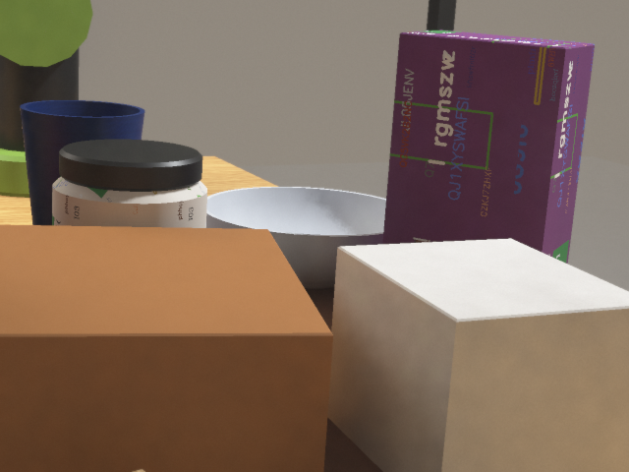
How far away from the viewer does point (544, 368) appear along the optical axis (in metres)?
0.42

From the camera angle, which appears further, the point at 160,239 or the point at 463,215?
the point at 463,215

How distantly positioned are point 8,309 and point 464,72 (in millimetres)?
295

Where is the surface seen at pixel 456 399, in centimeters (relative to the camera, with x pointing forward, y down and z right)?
(40.6, 6.1, 5.3)

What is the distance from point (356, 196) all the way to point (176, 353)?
40.7 cm

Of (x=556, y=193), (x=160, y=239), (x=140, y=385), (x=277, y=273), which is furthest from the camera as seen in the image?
(x=556, y=193)

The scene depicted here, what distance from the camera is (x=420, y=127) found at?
0.61 m

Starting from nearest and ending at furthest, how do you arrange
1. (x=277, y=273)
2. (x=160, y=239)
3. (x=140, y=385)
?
(x=140, y=385), (x=277, y=273), (x=160, y=239)

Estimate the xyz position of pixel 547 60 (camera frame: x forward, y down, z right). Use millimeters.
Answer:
(575, -92, 123)

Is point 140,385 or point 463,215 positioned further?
point 463,215

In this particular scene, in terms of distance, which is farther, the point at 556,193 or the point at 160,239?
the point at 556,193

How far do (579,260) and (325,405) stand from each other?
12.598 ft

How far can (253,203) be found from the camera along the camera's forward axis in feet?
2.58

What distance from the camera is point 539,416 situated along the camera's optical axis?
42.3 centimetres

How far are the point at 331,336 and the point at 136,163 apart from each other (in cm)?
18.7

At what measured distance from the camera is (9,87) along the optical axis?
36.56 inches

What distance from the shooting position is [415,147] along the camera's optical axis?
0.62 m

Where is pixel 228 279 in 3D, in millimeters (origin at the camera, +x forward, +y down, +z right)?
(469, 19, -37)

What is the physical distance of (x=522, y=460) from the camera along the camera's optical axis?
42.5cm

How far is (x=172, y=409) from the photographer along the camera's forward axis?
40.4cm

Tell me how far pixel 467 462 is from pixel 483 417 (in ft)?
0.06

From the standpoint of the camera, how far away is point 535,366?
0.42m

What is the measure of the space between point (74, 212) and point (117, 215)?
0.97 inches
